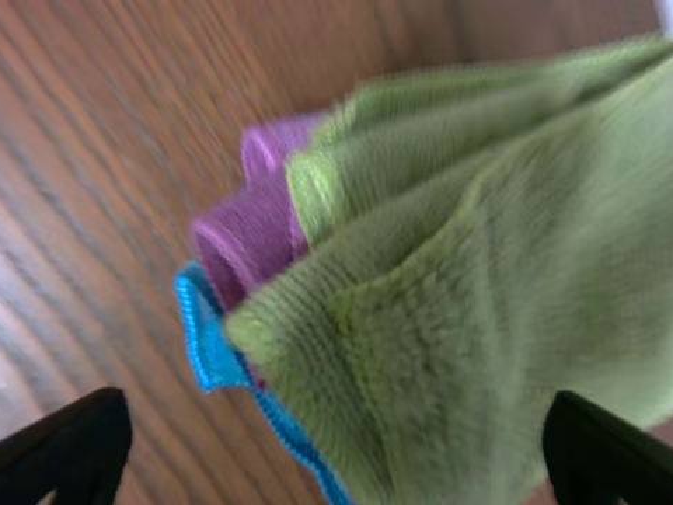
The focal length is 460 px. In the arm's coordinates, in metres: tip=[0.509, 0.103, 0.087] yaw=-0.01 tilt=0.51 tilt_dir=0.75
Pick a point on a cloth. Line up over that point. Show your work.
Cloth: at (219, 364)
Going straight down, the gripper lands at: (240, 311)
Offset right in the image ≈ -0.010 m
Offset up in the image ≈ -0.017 m
Image right, in the arm's axes = (cos(yaw), sin(yaw)) = (cos(-0.01), sin(-0.01)) = (1.000, -0.010)
Image up, in the arm's axes = (-sin(yaw), cos(yaw)) = (0.010, 1.000)
Move = offset right × image right + offset up × image up = -0.010 × (1.000, -0.010) + (-0.017) × (0.010, 1.000) = (-0.010, -0.017) m
Goal = tip + move = (0.509, 0.103) + (-0.010, -0.017) = (0.499, 0.086) m
Distance to move = √((-0.010)² + (-0.017)²) = 0.01972 m
Lined up before the move (within 0.02 m)? 0.01972 < 0.02, so yes
